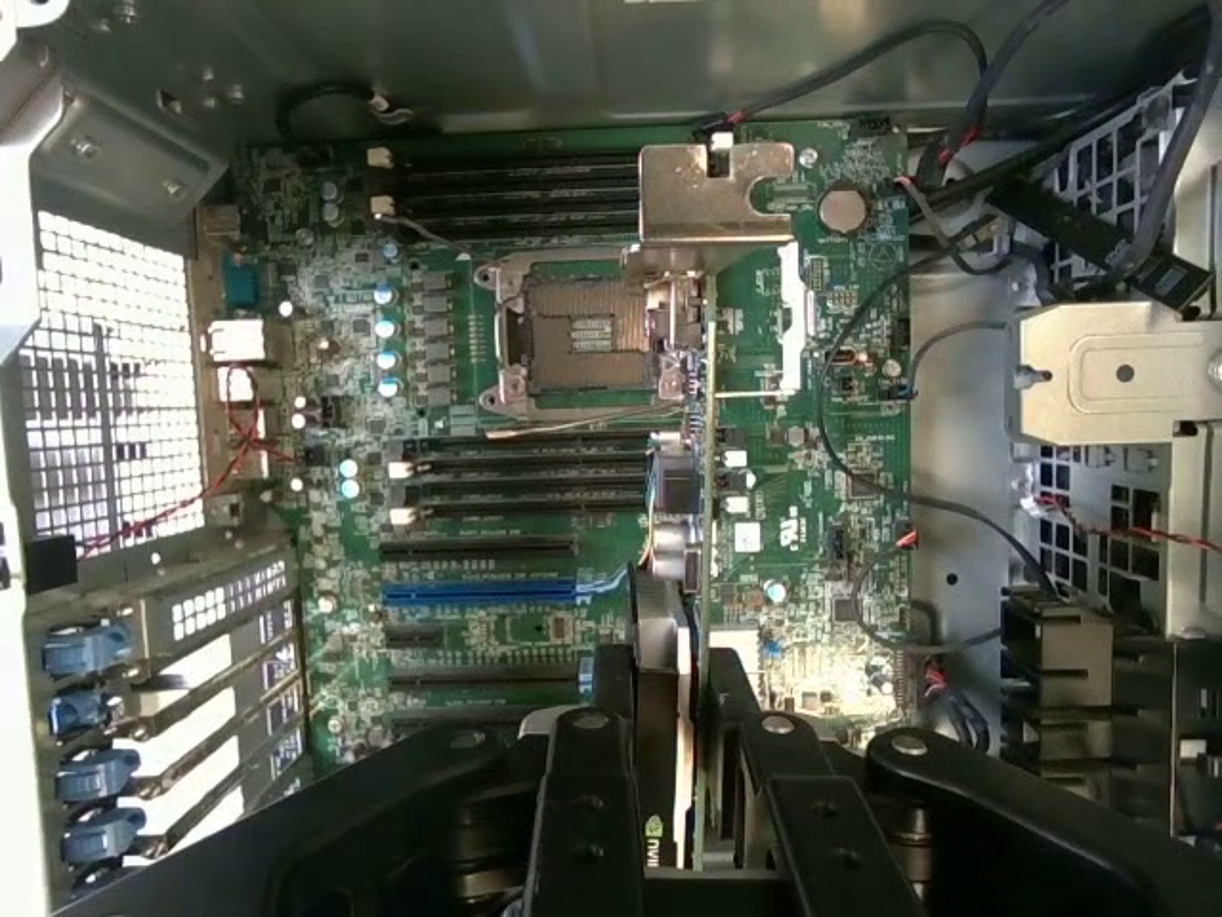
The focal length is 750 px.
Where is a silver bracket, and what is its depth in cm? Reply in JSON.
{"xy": [1110, 373], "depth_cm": 25.0}
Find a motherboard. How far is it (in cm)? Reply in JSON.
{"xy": [468, 386], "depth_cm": 34.2}
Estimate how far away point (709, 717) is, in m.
0.133
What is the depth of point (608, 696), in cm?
12.7
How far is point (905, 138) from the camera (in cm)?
32.8
